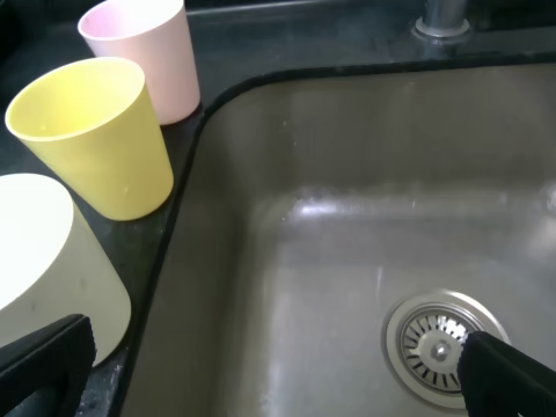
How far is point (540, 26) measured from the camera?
36.9cm

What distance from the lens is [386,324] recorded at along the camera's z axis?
15.32 inches

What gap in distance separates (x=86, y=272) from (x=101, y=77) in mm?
138

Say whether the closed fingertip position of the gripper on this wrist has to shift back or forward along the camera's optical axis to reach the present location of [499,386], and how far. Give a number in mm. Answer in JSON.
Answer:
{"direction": "back", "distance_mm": 18}

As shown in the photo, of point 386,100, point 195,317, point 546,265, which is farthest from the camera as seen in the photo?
point 546,265

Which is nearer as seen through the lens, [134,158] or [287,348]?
[134,158]

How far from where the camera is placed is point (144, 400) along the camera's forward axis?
0.695ft

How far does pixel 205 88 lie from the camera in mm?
353

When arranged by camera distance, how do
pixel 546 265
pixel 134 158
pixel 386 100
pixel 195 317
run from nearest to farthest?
pixel 134 158
pixel 195 317
pixel 386 100
pixel 546 265

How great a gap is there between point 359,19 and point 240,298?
32.6 centimetres

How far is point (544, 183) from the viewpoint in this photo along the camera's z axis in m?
0.44

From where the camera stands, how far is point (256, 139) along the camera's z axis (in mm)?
397

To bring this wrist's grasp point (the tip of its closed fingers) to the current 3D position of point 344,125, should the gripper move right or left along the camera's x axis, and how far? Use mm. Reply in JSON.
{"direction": "right", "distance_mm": 70}

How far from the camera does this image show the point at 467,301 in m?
0.39

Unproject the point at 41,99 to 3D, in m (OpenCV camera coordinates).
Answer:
(-0.141, -0.065, 0.225)

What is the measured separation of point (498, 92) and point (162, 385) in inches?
15.13

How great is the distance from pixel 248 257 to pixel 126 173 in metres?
0.23

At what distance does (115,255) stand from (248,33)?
29.0cm

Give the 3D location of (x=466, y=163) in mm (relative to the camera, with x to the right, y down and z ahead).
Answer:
(214, -51, 431)

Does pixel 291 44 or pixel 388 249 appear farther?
pixel 388 249

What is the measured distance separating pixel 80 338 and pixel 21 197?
0.10m

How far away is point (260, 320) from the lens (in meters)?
0.40

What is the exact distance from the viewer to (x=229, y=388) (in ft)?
1.15

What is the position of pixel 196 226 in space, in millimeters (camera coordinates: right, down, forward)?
(-65, 14, 302)

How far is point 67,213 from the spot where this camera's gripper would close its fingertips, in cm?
10.7

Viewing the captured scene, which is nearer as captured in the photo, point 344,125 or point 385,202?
point 344,125

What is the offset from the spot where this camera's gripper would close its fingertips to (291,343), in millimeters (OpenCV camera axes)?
(14, 106, 284)
